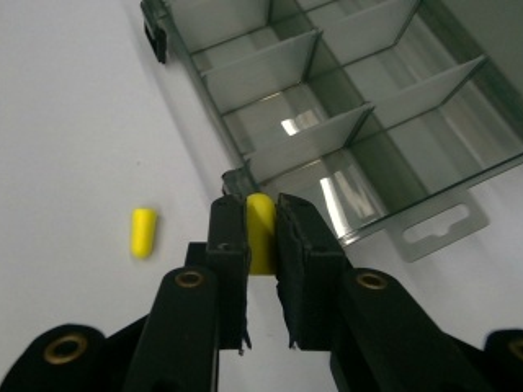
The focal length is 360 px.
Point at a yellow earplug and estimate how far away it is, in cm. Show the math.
Pixel: (143, 214)
Edge pixels: (140, 257), (145, 208)
Size in pixels = √((145 − 140)² + (257 − 208)²) = 49 px
Real size ≈ 2.4 cm
Depth = focal length × real size ÷ size in pixels = 360 × 2.4 ÷ 49 = 17.6 cm
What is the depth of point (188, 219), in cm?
19.0
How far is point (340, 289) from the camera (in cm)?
6.4
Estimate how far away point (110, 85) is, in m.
0.220
